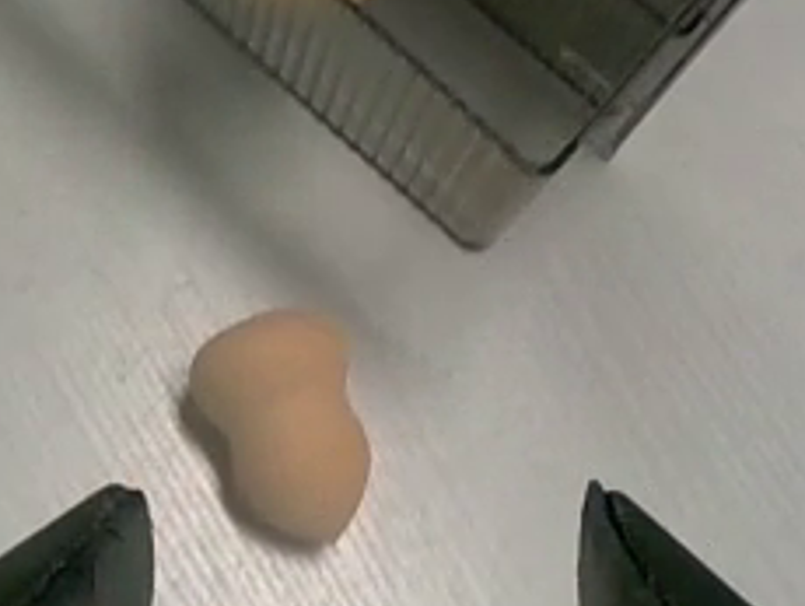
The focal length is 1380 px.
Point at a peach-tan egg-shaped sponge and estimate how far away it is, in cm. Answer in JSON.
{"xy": [267, 383], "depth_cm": 32.1}
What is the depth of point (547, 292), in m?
0.380
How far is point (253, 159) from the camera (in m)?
0.370
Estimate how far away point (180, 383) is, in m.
0.348
